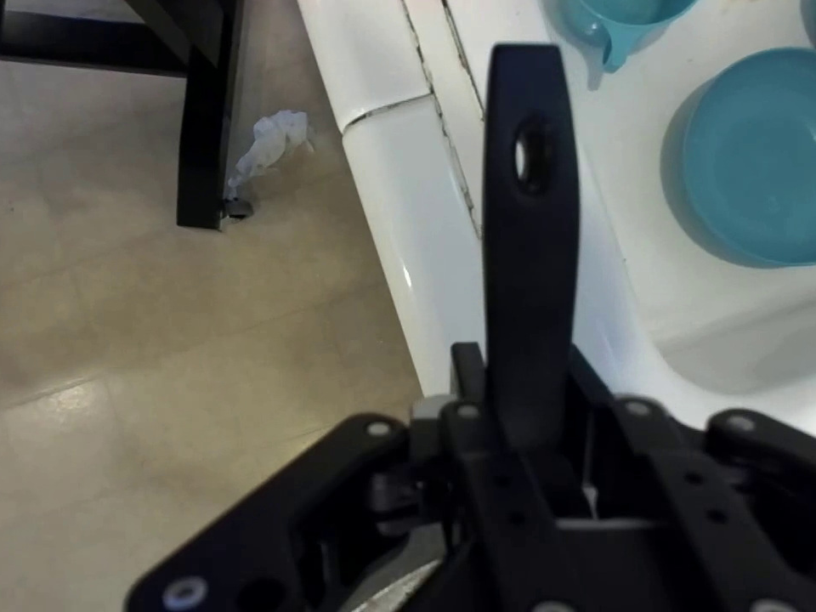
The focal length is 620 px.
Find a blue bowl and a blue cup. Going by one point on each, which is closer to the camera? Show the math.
Blue bowl: at (794, 145), depth ~ 43.5 cm
Blue cup: at (612, 24), depth ~ 38.8 cm
Depths: 38.8 < 43.5
Closer to the camera: blue cup
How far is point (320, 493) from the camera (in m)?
0.101
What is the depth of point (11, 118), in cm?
124.3
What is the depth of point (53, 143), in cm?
124.2
